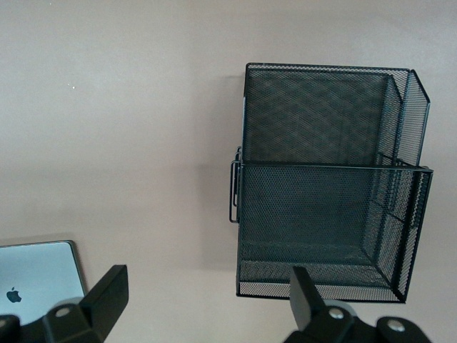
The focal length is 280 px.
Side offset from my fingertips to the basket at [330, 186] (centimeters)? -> Right by 20.0 centimeters.
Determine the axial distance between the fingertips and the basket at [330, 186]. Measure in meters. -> 0.345 meters.
